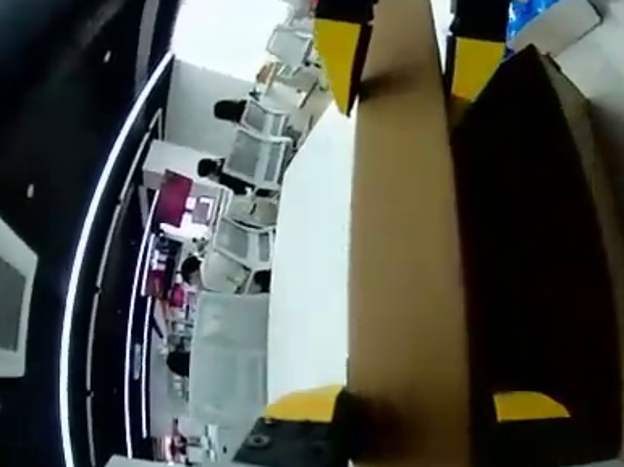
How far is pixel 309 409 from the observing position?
0.10 m

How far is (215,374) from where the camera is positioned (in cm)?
104.9

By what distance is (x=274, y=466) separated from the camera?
6.9cm

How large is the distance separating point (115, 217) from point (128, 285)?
1202 millimetres

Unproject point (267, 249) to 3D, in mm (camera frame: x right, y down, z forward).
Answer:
(-380, 133, 2875)

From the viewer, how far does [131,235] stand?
5.64 meters

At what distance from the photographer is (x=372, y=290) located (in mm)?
113

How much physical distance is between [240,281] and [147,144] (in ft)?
13.08

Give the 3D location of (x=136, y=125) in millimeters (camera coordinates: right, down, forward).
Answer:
(-2874, -1639, 4692)

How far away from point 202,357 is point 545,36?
1200 mm

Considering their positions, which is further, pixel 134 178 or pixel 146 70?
pixel 134 178

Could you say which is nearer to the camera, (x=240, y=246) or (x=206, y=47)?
(x=240, y=246)

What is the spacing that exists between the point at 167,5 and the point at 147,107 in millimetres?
1677

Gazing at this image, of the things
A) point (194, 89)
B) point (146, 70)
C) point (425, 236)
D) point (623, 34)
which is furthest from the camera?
point (194, 89)

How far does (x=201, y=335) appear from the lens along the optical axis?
3.627 feet

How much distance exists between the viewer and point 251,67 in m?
4.76

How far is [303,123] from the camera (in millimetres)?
4172
